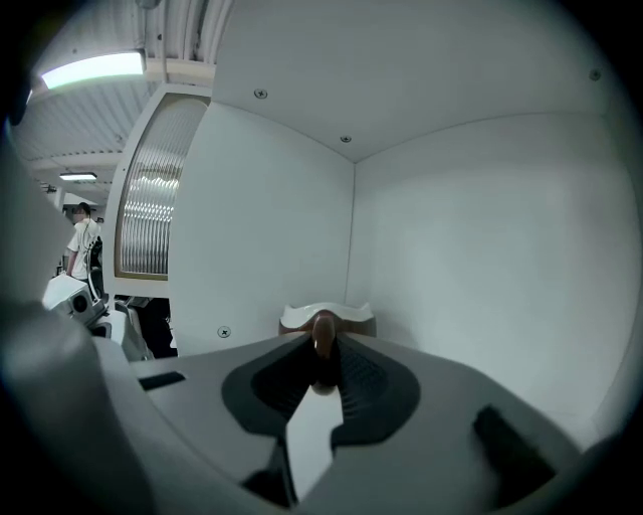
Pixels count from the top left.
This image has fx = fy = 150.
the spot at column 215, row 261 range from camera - 0.14 meters
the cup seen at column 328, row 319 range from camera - 0.11 meters
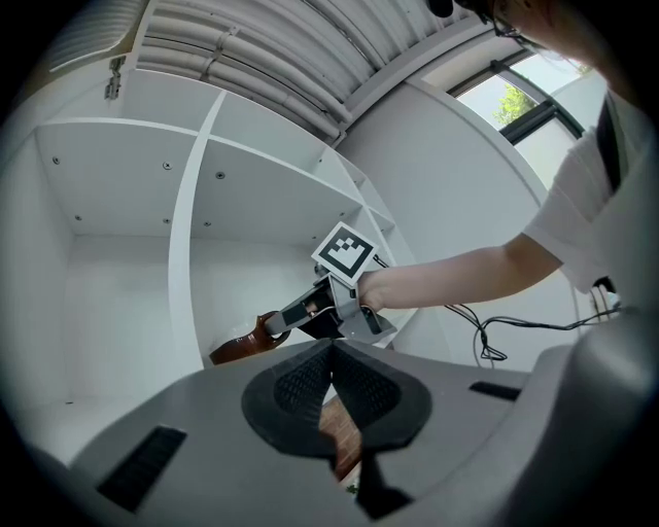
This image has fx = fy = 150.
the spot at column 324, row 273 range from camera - 0.20 meters
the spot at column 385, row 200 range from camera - 0.99 meters
